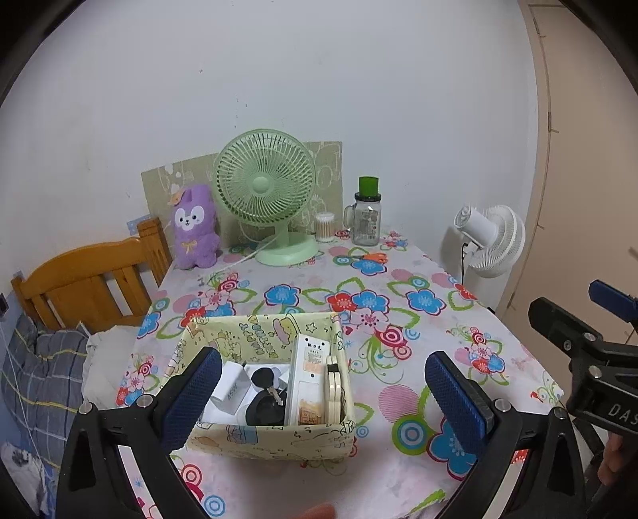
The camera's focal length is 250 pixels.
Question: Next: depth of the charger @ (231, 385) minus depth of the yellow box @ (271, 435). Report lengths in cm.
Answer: About 9.1 centimeters

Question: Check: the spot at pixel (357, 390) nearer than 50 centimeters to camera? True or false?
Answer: True

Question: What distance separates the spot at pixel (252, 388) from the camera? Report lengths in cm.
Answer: About 30.2 centimeters

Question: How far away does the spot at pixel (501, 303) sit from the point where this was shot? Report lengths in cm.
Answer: About 121.6 centimeters

